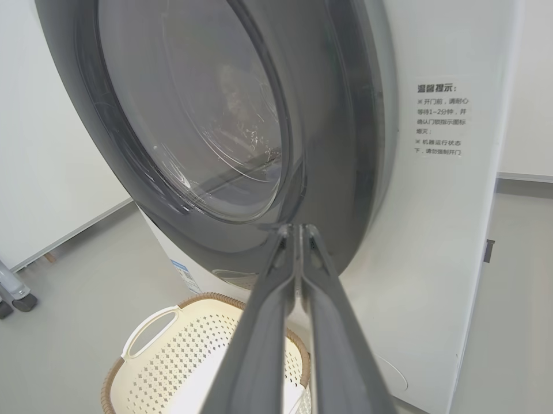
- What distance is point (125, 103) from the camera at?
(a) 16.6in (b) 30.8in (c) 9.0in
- a
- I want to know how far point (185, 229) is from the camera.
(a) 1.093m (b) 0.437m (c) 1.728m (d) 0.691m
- b
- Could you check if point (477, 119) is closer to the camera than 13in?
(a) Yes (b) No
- a
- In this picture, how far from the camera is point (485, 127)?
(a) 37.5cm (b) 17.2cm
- b
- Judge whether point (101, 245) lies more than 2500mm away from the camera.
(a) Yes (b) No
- b
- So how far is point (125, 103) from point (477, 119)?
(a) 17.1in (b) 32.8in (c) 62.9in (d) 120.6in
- a
